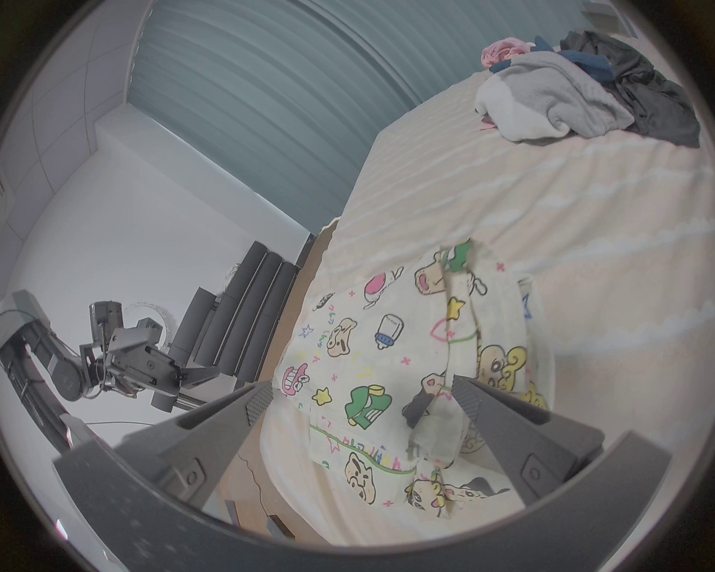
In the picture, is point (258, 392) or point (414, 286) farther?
point (414, 286)

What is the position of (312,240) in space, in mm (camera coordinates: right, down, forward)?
(-521, -538, 2190)

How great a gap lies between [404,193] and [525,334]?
0.35 m

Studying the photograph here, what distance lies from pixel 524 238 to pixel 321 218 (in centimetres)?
207.4

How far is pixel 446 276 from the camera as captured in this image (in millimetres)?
155

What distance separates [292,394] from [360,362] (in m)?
0.10

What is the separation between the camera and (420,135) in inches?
19.70

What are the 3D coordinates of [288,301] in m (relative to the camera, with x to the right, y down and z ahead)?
(-0.668, 0.153, 1.818)

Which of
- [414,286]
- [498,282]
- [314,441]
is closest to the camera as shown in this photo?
[498,282]

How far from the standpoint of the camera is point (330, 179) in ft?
5.28

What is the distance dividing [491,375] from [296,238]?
2.15 meters

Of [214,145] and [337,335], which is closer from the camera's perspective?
[337,335]

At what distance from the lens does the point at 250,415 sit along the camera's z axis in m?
0.07

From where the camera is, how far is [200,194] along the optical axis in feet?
4.40

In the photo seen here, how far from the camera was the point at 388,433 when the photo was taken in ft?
0.39

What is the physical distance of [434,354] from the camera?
0.492 ft

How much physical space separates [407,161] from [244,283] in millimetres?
1620

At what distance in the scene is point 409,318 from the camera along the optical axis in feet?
0.54

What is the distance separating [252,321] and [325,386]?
1.63 m

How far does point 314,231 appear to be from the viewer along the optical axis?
2.18 metres

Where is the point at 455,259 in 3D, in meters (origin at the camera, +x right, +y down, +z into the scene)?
(0.076, -0.021, 0.140)

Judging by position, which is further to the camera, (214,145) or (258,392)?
(214,145)

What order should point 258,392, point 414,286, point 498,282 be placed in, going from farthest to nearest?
point 414,286
point 498,282
point 258,392
